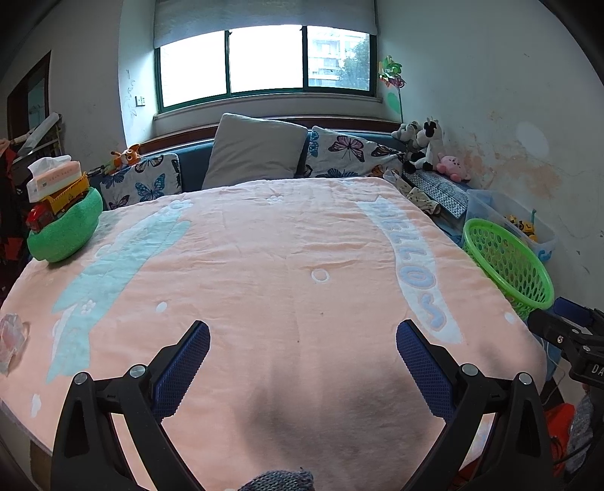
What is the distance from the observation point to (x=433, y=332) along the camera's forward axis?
233 mm

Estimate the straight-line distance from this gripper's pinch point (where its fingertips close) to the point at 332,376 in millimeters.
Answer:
110

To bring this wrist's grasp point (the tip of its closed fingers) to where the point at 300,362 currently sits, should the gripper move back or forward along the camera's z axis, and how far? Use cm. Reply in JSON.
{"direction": "forward", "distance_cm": 8.4}

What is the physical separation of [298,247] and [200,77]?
2.119 metres

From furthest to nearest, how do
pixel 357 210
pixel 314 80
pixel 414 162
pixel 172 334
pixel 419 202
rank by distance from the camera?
pixel 314 80
pixel 414 162
pixel 419 202
pixel 357 210
pixel 172 334

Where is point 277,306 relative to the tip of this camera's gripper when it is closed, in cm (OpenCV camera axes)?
(-2.8, 2.5, 14.5)

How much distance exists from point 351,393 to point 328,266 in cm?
18.4

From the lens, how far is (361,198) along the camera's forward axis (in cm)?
52.9

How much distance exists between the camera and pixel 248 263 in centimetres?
34.1

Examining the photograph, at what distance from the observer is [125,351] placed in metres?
0.207

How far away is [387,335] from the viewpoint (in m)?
0.236

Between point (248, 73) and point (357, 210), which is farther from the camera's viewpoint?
point (248, 73)

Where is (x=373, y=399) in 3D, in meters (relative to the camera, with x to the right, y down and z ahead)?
(0.067, 0.131, 0.178)

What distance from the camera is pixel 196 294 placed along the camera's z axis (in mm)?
292

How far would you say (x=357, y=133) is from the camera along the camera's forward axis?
4.360 feet

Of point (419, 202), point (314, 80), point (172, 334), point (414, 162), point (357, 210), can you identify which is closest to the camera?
point (172, 334)

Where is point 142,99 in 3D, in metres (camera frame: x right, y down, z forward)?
(-1.260, -1.257, 1.200)

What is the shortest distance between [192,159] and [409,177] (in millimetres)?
1311

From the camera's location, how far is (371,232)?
1.333 ft

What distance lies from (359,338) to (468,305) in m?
0.173

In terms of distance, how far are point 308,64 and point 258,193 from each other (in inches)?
73.92

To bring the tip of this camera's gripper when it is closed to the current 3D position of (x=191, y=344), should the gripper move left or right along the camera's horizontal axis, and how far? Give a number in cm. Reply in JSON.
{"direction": "left", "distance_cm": 4.8}

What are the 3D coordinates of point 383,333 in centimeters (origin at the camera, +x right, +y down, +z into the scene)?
(9.2, 8.5, 23.8)

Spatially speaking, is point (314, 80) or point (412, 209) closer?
point (412, 209)

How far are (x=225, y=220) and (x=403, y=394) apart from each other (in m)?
0.423

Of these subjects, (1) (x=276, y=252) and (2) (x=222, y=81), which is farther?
(2) (x=222, y=81)

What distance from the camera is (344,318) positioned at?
258mm
